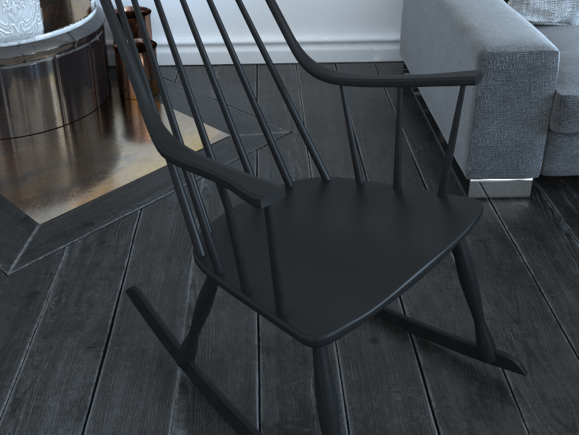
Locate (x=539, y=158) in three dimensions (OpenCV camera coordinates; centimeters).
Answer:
(72, -17, 203)

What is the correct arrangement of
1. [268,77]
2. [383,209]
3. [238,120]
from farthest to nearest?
1. [268,77]
2. [238,120]
3. [383,209]

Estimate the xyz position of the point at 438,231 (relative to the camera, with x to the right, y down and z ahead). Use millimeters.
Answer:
(274, 23, 1319)

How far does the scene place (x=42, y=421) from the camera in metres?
1.45

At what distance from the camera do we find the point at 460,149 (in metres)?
2.08

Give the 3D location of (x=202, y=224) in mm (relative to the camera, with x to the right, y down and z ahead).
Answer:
(-153, 11, 1235)

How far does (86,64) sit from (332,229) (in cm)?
152

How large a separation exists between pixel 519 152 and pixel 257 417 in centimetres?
108

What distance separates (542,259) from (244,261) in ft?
3.36

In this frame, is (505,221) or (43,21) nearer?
(505,221)

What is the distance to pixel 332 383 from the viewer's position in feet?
3.82

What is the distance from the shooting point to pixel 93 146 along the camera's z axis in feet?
7.81

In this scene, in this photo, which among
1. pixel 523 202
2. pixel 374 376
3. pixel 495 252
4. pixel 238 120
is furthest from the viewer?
pixel 238 120

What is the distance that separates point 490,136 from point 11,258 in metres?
1.36

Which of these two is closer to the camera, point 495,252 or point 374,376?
point 374,376

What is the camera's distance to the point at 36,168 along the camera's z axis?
7.40 feet

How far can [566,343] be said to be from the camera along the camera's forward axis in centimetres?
164

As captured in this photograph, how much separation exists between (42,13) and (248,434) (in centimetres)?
160

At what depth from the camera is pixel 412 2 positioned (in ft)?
8.50

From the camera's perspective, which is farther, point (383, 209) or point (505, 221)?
point (505, 221)

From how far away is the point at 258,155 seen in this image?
2.34 meters

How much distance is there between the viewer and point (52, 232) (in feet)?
6.46

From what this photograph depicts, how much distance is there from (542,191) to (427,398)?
91 centimetres
